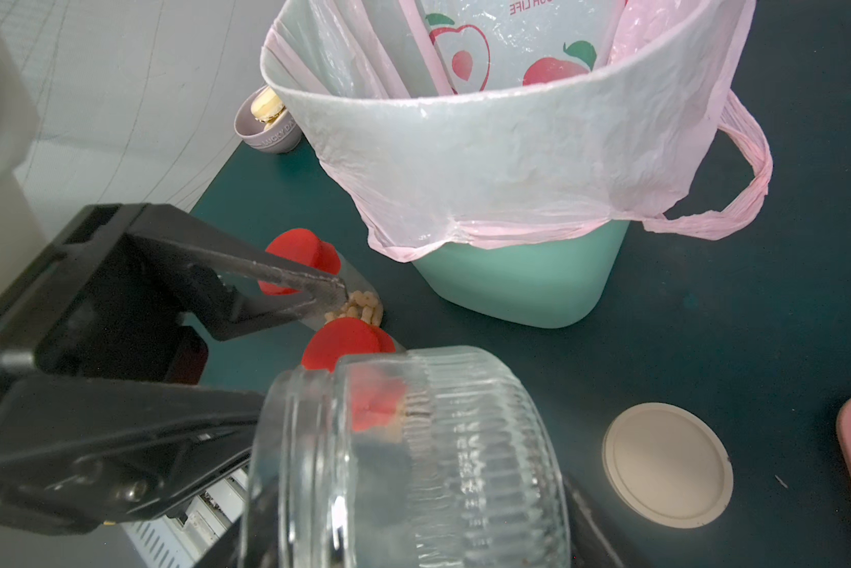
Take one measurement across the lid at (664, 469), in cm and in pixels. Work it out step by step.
Actual size: about 8.0 cm
Edges: (629, 505), (707, 426)
Size in pixels = sqrt((707 - 629)^2 + (505 - 426)^2) = 111 px
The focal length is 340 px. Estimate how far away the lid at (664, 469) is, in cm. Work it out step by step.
Depth = focal length * actual size / size in pixels = 340 * 8.0 / 111 = 24.5 cm
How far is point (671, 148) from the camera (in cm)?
14.8
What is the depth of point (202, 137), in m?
0.679
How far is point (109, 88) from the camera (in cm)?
55.2
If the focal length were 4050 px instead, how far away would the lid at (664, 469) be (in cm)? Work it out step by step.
Depth = focal length * actual size / size in pixels = 4050 * 8.0 / 111 = 291.9 cm
